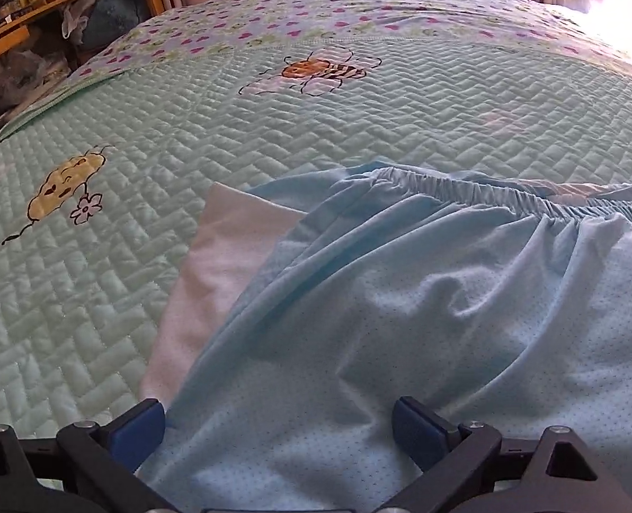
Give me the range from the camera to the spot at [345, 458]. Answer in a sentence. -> The distance between the camera and the spot at [345, 458] comes out to 13 cm.
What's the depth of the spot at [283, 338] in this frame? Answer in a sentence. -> The z-distance from the camera to the spot at [283, 338] is 17 cm.
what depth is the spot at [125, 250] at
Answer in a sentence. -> From the lens, the spot at [125, 250] is about 24 cm away.
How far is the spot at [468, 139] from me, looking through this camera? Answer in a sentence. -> The z-distance from the camera to the spot at [468, 139] is 30 cm.
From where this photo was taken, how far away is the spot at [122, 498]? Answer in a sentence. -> In this image, the depth of the spot at [122, 498] is roughly 6 cm.
